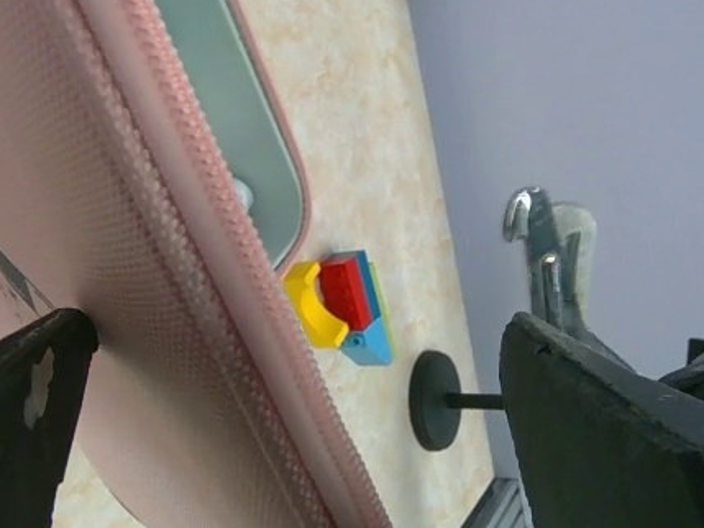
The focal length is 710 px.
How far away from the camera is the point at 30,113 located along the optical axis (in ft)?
0.324

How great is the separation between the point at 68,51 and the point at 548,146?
0.864 m

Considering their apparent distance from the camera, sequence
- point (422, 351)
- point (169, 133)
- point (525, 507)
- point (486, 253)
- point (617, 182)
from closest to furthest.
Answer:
point (169, 133) < point (422, 351) < point (617, 182) < point (486, 253) < point (525, 507)

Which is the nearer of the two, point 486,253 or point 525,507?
point 486,253

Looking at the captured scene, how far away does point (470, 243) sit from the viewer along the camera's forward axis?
968 mm

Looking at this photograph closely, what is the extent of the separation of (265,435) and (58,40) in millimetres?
57

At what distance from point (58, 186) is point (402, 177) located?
713mm

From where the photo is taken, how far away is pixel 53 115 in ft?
0.304

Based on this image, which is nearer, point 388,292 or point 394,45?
point 388,292

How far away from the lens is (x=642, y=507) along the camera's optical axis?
0.092 m

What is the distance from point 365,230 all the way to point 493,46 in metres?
0.334

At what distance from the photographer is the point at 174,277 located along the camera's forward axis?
0.293ft

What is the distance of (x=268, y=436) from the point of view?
9.7 centimetres

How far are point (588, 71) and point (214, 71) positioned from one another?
548 millimetres

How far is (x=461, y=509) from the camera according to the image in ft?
2.827

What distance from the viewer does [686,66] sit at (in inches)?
31.61

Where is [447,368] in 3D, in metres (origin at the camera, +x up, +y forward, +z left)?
(-0.118, 0.827, -0.106)

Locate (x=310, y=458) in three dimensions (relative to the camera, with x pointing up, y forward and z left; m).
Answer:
(-0.027, 0.099, 0.006)

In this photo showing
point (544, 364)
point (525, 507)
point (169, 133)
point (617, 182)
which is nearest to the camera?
point (169, 133)

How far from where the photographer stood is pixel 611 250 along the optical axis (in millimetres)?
889

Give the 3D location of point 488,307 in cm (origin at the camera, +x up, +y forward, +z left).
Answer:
(-5.7, 97.9, -18.1)

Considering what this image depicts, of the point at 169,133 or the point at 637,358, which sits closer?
the point at 169,133

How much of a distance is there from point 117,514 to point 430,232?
0.529 m
